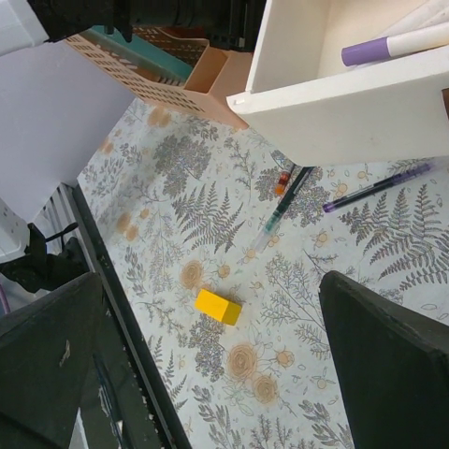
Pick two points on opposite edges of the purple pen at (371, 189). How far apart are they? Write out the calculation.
Physical size ~ 11.2 cm
Edge pixels: (324, 209), (431, 165)
Apparent size = sqrt((431 - 324)**2 + (209 - 165)**2) = 116 px
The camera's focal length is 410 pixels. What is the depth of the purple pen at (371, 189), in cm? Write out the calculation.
Distance = focal length * physical size / apparent size = 410 * 11.2 / 116 = 39.6 cm
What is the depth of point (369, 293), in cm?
11.4
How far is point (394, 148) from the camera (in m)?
0.230
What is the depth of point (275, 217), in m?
0.487
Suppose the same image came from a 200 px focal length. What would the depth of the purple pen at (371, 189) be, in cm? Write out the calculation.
Distance = focal length * physical size / apparent size = 200 * 11.2 / 116 = 19.3 cm
